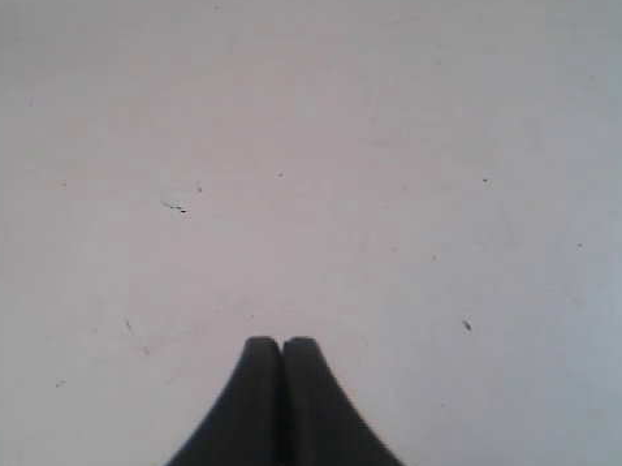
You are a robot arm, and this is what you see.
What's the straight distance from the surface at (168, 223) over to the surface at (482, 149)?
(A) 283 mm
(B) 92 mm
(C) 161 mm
C
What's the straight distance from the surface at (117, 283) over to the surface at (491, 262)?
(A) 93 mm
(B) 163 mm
B
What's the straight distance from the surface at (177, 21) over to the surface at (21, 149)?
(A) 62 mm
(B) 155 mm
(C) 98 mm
B
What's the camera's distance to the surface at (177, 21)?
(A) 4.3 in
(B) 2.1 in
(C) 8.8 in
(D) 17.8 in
D
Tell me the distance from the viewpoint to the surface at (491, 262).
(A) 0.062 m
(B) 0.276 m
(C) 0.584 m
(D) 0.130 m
B
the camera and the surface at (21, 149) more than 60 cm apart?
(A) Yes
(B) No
B
